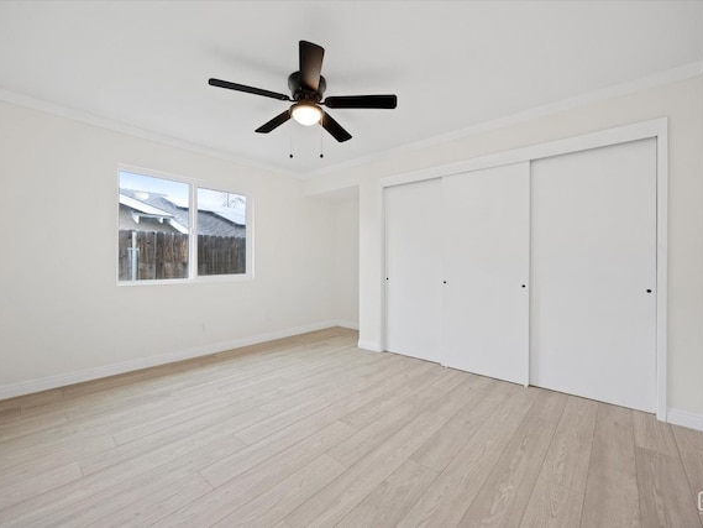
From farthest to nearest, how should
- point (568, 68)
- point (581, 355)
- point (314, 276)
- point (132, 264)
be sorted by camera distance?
point (314, 276) → point (132, 264) → point (581, 355) → point (568, 68)

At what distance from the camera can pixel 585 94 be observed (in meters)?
2.56

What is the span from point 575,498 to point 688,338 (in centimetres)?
159

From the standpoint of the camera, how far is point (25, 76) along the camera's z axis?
2.35m

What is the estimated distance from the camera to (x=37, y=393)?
8.82ft

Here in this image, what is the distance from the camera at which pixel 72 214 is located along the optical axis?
290 cm

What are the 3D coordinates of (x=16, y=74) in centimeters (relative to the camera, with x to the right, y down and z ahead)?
(-258, -146, 233)

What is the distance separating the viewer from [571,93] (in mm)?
2557

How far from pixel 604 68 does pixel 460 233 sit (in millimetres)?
1681

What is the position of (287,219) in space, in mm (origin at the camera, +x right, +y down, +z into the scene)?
(-1027, -715, 4849)

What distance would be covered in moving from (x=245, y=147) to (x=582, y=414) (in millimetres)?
4375

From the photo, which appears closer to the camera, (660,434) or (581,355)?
(660,434)

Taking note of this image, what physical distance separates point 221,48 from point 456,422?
10.2ft

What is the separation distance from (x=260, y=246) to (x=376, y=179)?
195 cm

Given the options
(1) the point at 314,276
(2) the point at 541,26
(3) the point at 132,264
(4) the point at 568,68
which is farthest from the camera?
(1) the point at 314,276

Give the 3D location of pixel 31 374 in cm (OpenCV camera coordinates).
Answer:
(-285, 98, 270)

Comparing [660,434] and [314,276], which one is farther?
[314,276]

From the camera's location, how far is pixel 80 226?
2952 millimetres

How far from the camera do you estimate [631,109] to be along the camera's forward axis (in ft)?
7.91

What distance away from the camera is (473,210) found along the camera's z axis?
10.6ft

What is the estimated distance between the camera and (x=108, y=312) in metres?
3.11

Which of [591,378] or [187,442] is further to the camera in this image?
[591,378]

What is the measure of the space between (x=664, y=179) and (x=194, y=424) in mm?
3928
